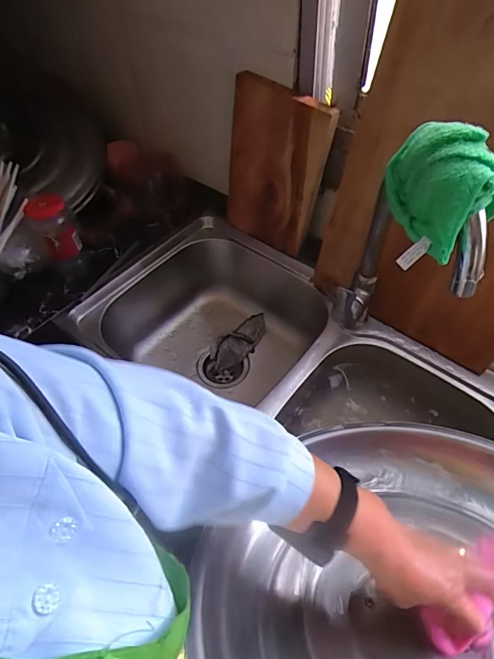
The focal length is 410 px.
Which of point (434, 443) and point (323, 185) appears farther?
point (323, 185)

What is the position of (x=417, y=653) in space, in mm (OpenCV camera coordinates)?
(164, 311, 395)

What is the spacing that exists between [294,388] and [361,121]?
0.421 metres

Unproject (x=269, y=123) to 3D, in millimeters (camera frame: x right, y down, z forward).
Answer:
(35, -327, 651)

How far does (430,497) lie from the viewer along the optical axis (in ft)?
1.710

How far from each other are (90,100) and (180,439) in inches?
47.21

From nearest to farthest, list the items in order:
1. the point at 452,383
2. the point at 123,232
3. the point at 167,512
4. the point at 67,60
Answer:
1. the point at 167,512
2. the point at 452,383
3. the point at 123,232
4. the point at 67,60

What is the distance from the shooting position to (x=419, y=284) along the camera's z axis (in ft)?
2.087

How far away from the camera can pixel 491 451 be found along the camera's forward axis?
50.7 cm

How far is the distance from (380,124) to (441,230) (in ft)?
1.037

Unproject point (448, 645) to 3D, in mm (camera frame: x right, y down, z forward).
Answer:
(189, 297, 385)

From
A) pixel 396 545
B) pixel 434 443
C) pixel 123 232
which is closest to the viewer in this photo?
pixel 396 545

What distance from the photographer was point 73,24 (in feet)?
3.282

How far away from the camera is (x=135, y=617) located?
0.217 m

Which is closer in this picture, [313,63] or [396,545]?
[396,545]

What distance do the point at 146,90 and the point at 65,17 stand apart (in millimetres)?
228

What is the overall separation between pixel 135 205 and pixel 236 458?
75.6 cm

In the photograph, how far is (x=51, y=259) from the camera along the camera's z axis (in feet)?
2.465

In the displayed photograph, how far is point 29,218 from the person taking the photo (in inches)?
25.78

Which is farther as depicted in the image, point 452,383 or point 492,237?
point 452,383

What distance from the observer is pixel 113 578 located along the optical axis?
8.48 inches

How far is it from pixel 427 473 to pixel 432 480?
0.41 inches

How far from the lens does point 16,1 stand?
101.6cm
